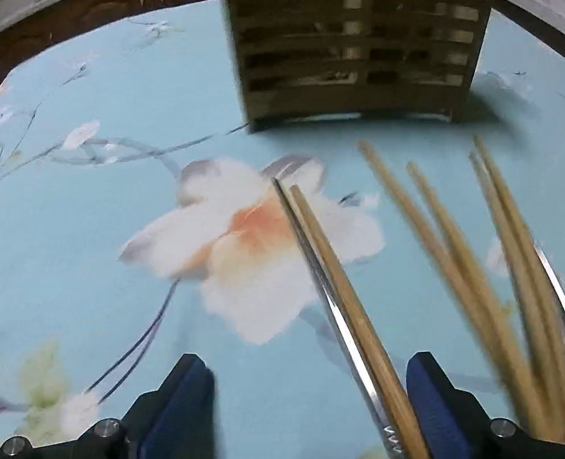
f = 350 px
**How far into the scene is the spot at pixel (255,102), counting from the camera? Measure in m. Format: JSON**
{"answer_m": 0.191}

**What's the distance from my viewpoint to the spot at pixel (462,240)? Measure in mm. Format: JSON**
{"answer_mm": 145}

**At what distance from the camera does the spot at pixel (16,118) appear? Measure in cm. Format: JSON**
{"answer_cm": 27.5}

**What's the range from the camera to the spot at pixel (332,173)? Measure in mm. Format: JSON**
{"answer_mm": 176}

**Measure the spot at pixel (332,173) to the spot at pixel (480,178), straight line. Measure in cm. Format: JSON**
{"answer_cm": 8.3}

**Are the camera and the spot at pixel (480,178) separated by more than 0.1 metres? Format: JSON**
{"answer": true}

